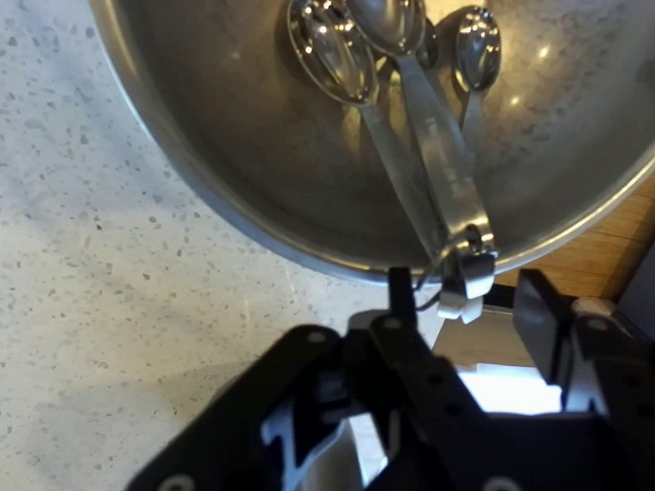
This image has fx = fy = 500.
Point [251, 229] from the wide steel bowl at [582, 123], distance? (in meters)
~0.137 m
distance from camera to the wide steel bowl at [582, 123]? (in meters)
0.192 m from the camera.
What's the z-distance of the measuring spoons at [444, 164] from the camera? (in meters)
Maybe 0.167 m.
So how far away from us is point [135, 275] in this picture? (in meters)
It's 0.239 m away.
